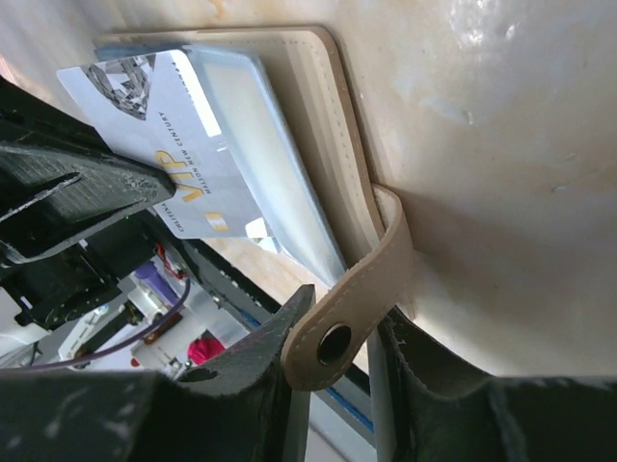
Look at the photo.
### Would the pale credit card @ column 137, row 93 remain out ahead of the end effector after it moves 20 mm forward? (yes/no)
yes

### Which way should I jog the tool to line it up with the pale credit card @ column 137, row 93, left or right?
Left, as far as I can tell.

